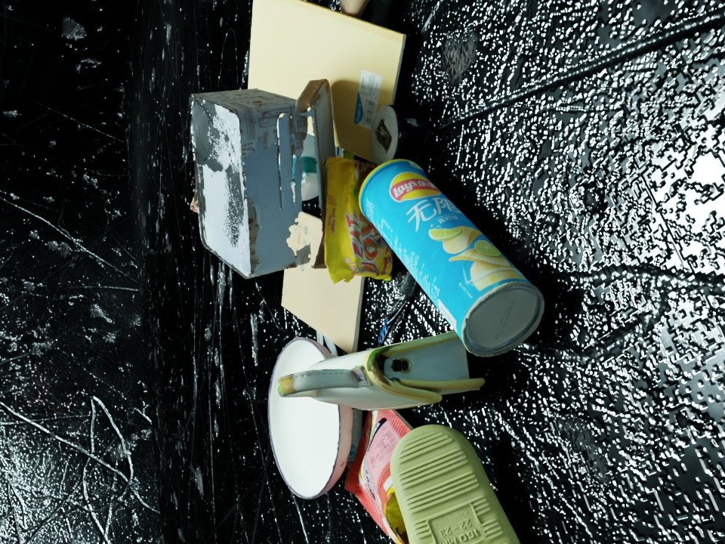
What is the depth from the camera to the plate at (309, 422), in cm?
85.0
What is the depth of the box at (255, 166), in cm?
73.7
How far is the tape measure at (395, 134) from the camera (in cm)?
70.5
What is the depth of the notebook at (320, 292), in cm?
91.1
